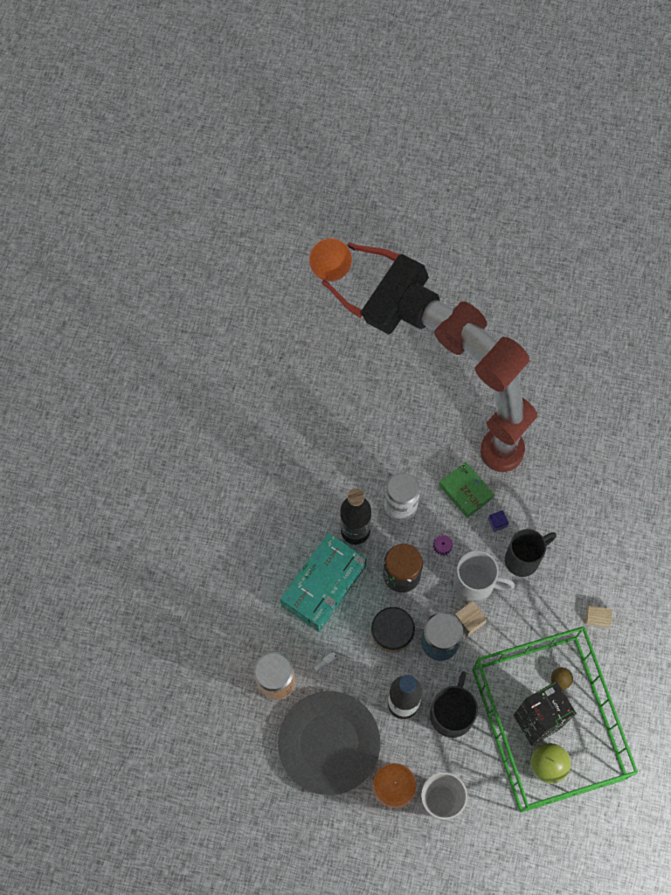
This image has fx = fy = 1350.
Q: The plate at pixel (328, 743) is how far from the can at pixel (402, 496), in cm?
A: 49 cm
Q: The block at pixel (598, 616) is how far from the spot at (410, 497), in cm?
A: 44 cm
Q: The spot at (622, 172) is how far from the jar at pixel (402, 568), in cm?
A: 106 cm
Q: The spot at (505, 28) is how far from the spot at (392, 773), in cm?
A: 172 cm
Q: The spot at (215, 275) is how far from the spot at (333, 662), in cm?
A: 88 cm
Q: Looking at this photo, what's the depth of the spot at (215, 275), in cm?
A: 292 cm
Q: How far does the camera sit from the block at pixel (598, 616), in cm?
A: 263 cm
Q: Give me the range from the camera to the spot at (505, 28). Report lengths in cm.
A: 313 cm
